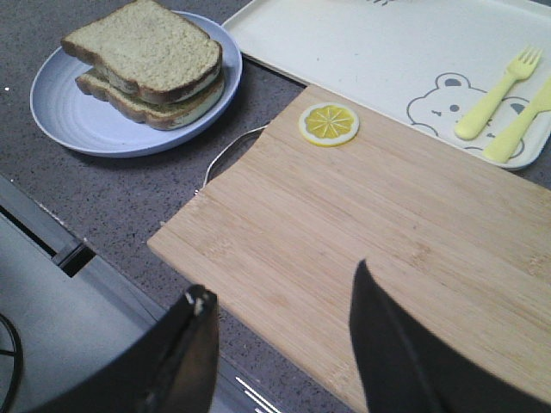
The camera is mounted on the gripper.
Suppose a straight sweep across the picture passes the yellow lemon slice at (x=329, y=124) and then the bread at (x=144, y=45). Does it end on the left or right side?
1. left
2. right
1.
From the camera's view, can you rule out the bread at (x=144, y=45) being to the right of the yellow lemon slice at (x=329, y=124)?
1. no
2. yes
2.
